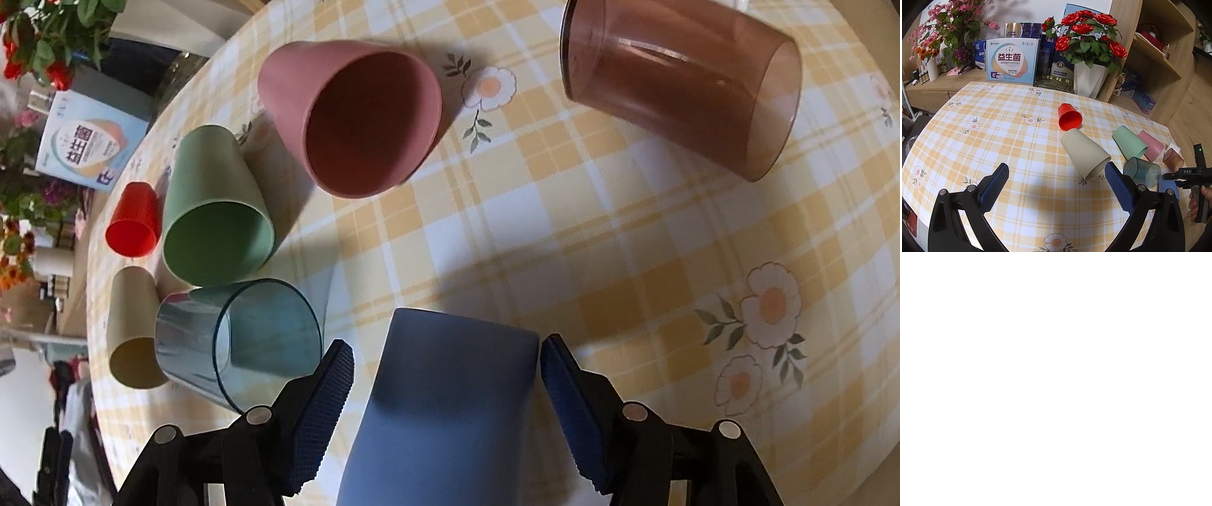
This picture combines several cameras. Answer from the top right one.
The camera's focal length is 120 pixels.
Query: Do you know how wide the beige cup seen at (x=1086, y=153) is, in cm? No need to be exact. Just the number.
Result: 6
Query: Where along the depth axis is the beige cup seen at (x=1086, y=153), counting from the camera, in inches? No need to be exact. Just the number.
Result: 9
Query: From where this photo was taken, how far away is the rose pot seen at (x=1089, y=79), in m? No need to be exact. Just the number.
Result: 0.46
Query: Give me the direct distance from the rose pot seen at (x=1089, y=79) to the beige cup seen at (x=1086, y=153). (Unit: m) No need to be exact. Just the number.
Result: 0.36
